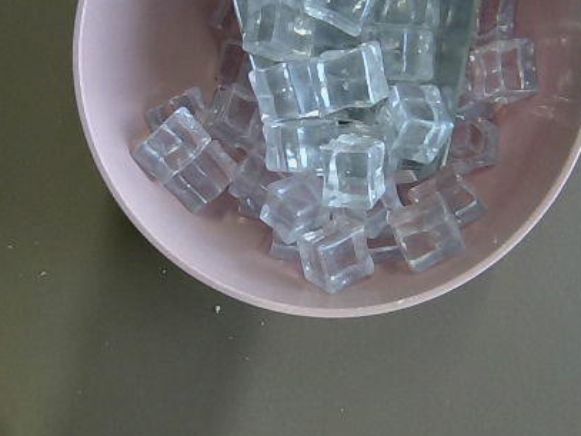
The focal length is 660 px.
Give the pixel coordinates of the pink bowl. -> (103, 50)
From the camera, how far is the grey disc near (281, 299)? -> I don't see a grey disc.
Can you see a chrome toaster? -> No.
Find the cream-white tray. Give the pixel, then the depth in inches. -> I can't spot any cream-white tray.
